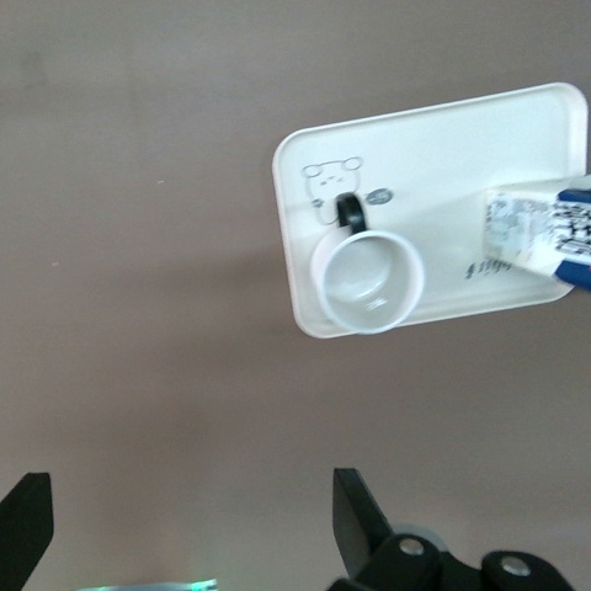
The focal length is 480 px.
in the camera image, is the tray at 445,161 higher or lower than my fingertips The tray at 445,161 is higher in the camera image.
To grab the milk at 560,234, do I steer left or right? From what I can see, right.
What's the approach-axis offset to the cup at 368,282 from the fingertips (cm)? 35.5 centimetres forward.
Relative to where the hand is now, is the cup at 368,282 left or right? Going by the photo, right.
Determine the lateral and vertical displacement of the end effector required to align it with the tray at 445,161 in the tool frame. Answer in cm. To center the tray at 445,161 on the tool axis, the gripper moves 23.1 centimetres to the right and 17.4 centimetres up.
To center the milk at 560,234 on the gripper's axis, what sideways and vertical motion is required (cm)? It's 29.0 centimetres to the right and 9.7 centimetres up.
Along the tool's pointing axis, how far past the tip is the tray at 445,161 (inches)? Close to 13.0 inches.
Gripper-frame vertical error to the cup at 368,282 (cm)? The up/down move of the end effector in its own frame that lines it up with the cup at 368,282 is 5.1 centimetres up.
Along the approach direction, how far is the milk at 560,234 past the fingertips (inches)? Around 9.5 inches forward.
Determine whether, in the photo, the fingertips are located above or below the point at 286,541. In the photo, the fingertips are above the point at 286,541.
